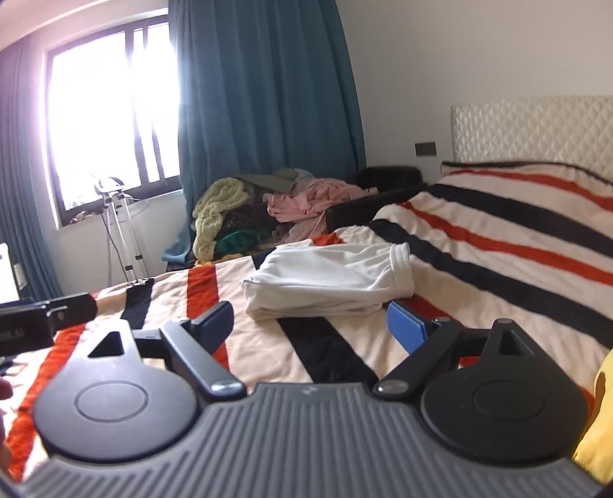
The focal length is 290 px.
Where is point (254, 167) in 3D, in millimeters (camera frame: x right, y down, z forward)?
(-411, -513, 1957)

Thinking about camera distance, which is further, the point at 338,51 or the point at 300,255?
the point at 338,51

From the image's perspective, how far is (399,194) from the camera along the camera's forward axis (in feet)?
5.32

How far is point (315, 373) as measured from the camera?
40.8cm

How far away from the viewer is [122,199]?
159.1cm

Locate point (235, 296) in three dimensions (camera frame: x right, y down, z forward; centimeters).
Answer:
(-19.5, 14.5, 70.3)

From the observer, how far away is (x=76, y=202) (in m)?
1.64

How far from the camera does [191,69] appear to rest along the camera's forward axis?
5.371 ft

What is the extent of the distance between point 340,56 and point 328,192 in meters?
1.29

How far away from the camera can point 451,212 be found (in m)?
0.98

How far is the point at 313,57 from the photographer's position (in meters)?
1.95

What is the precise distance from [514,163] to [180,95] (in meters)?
2.01

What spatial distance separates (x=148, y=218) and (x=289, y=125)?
122.4 centimetres

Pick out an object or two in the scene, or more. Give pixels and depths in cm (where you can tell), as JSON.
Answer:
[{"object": "folded white garment", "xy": [330, 284], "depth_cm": 60.6}, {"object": "striped bedspread", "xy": [498, 245], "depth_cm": 69.9}, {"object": "yellow cloth", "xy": [598, 421]}]

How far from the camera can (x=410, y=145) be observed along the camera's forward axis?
1811mm

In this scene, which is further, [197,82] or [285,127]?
[285,127]

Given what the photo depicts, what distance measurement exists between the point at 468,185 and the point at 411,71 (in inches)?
39.56

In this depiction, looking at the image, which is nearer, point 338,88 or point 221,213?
point 221,213
